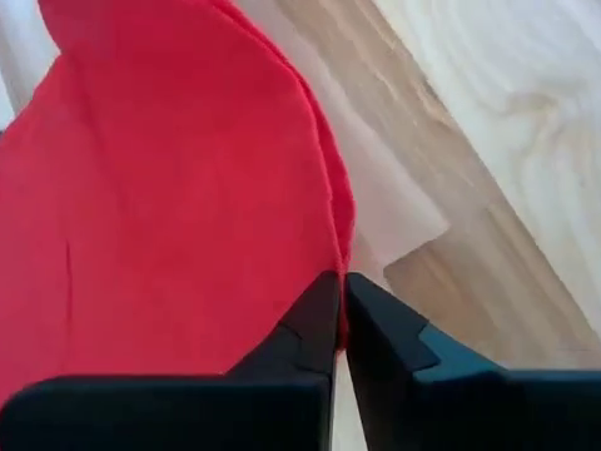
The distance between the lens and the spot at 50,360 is 24.4 cm.
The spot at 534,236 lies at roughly 11.6 cm from the camera.
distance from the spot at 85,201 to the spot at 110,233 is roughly 2.9 cm
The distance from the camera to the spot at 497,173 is 12.2 cm.
